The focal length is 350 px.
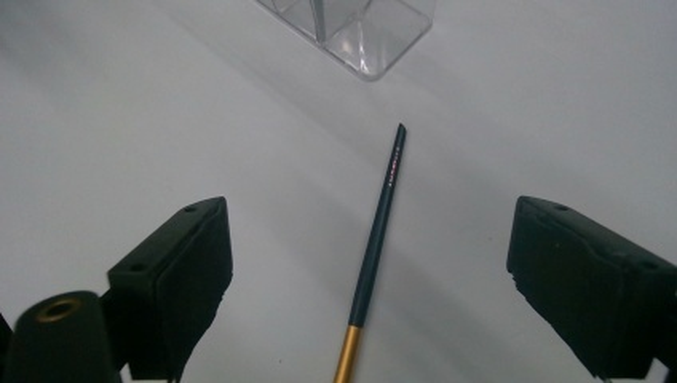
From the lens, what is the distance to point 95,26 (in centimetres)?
24.9

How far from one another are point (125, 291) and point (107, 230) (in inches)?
6.74

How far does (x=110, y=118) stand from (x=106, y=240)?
8.0cm

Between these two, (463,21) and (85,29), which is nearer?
(463,21)

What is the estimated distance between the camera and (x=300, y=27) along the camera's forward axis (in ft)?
0.732

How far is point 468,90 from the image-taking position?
199 millimetres

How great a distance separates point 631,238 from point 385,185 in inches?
4.75

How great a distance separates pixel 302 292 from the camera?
0.178 metres

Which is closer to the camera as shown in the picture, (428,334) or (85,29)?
(428,334)

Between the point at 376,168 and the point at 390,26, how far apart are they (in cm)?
9.2

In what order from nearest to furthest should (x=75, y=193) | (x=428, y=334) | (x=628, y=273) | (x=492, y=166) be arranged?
(x=628, y=273) → (x=428, y=334) → (x=492, y=166) → (x=75, y=193)

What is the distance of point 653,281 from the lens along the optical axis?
0.059 metres

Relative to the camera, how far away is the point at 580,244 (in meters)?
0.071

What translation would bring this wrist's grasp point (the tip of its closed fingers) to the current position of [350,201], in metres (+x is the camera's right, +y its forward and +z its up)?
(-0.002, 0.076, 0.001)

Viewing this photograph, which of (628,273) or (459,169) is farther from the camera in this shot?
(459,169)

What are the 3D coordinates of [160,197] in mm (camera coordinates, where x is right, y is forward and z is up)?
(-104, 203, -3)

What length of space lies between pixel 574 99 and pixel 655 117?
4.0 cm

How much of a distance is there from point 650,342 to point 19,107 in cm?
33.4

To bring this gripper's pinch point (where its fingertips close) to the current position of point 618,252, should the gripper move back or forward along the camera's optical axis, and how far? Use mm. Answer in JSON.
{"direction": "back", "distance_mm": 48}

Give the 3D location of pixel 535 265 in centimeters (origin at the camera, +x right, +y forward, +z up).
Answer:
(4.9, 8.5, -1.8)

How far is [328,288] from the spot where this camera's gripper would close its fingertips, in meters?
0.079

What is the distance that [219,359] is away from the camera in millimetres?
173

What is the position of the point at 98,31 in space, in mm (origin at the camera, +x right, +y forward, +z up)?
(-172, 247, 115)

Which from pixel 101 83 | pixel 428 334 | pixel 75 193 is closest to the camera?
pixel 428 334

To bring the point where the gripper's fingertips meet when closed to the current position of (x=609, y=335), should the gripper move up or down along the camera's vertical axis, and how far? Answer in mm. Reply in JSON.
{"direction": "down", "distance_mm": 21}

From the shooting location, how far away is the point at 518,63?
0.659ft

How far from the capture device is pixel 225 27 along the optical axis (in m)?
0.234
